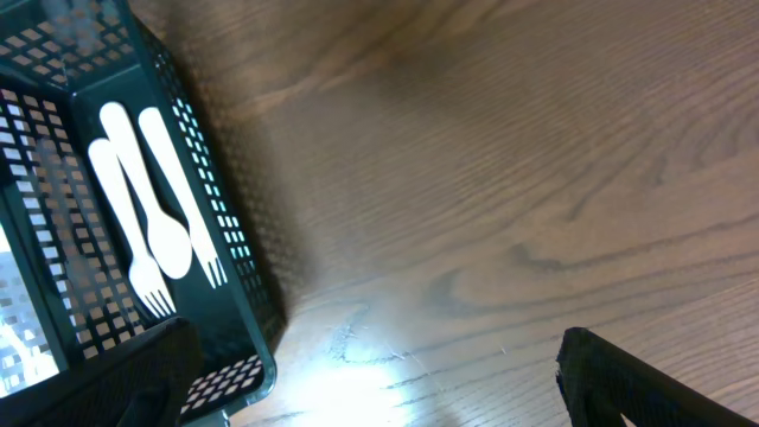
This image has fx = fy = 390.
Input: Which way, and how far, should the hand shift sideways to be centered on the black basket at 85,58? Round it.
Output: I'd say 9 in to the left.
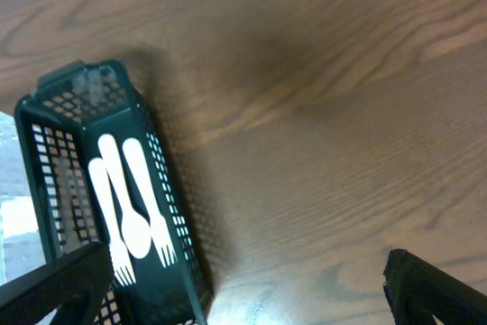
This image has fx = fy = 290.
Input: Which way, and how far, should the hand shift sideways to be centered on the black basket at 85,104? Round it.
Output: I'd say 8 in to the left.
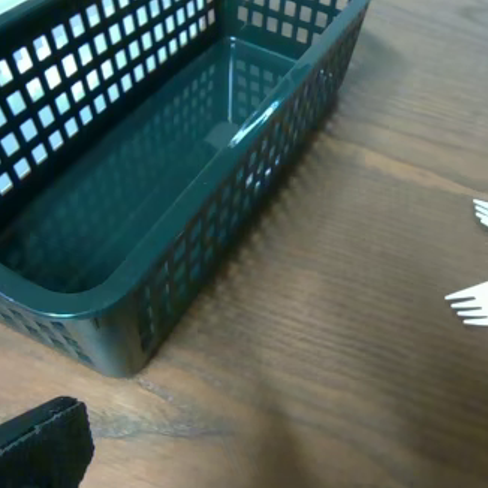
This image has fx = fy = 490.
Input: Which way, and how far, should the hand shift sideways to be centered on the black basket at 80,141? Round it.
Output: I'd say 5 in to the left.
